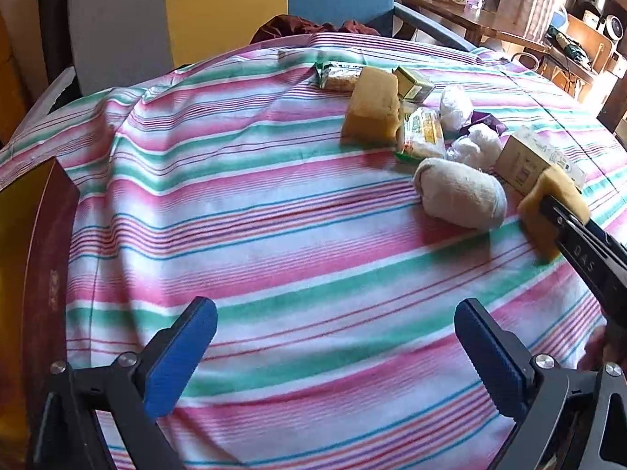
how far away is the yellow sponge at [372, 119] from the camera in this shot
around 25.4 cm

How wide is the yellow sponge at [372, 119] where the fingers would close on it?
around 4.7 cm

